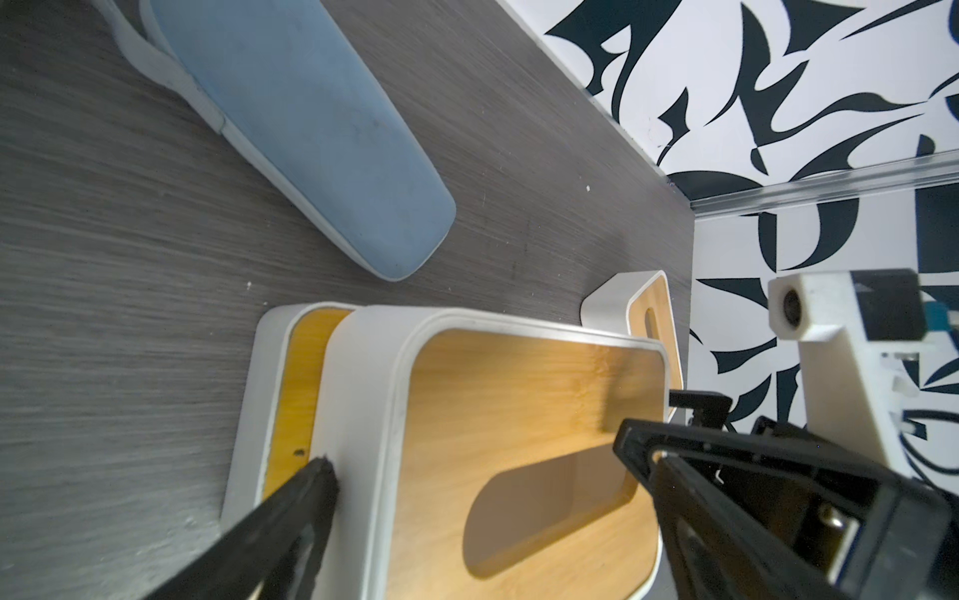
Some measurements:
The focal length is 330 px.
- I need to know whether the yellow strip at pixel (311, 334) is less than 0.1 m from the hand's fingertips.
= yes
